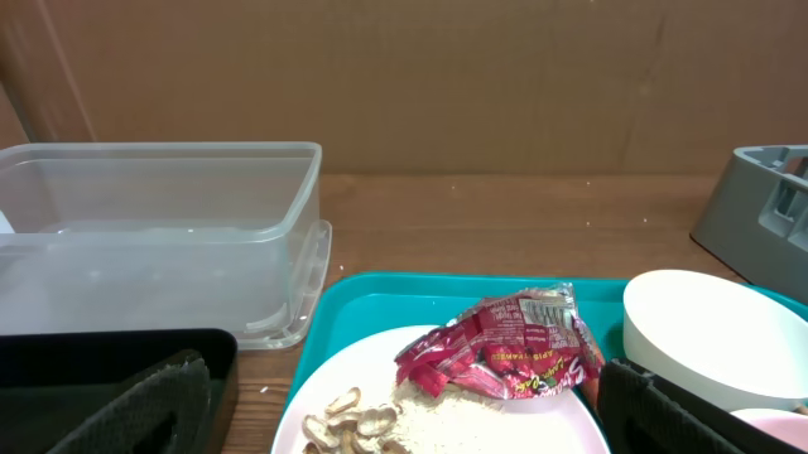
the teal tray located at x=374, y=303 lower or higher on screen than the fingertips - higher
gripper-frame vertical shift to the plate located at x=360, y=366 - down: 14.0 centimeters
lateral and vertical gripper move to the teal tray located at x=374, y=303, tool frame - left: 2.7 centimeters and down: 14.5 centimeters
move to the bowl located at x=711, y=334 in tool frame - right: 20.9 centimeters, down: 11.5 centimeters and forward: 14.6 centimeters
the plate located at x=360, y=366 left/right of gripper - left
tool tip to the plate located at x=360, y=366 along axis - 14.3 centimeters
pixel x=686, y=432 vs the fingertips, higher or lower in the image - lower
